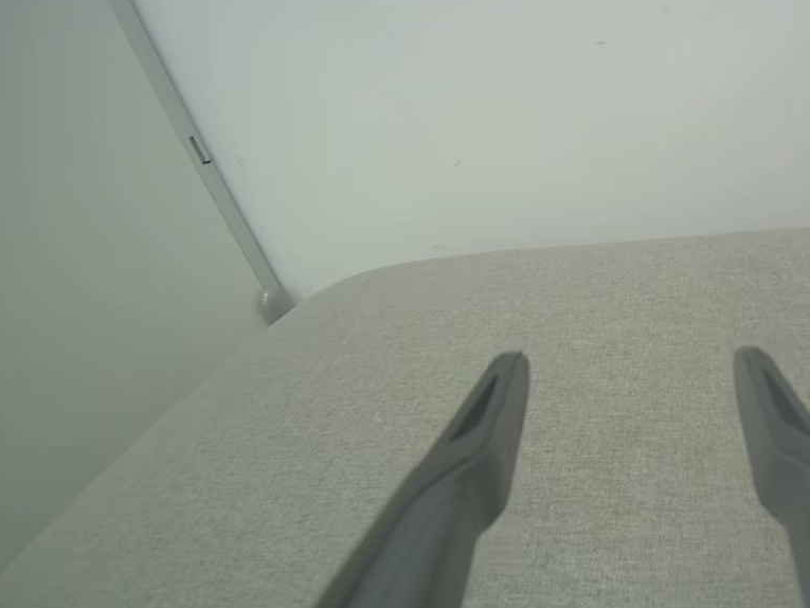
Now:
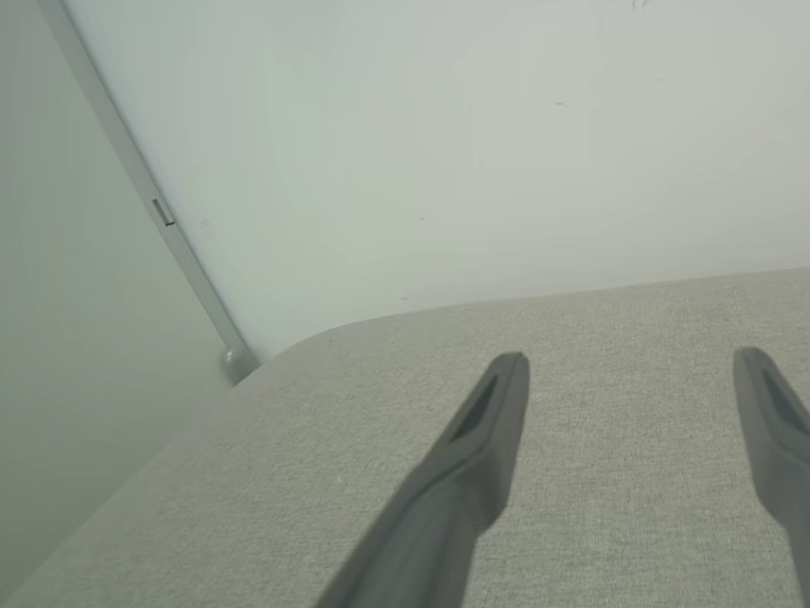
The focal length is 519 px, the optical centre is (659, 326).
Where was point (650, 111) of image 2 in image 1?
[697, 53]
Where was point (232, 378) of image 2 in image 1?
[267, 318]
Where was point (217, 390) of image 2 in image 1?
[252, 329]
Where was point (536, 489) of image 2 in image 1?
[578, 436]
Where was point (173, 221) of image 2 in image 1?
[209, 160]
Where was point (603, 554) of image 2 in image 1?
[649, 504]
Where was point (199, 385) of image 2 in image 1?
[236, 324]
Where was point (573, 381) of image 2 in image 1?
[614, 330]
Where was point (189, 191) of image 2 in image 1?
[224, 128]
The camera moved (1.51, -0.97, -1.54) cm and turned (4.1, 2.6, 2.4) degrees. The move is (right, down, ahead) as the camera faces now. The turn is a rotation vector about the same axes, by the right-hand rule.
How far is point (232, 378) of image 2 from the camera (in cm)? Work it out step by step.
Same point in image 1: (267, 318)
Lens distortion: too large to triangulate
Depth: about 75.1 cm
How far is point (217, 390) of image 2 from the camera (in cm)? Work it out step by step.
Same point in image 1: (252, 329)
Lens distortion: too large to triangulate
Depth: about 72.3 cm
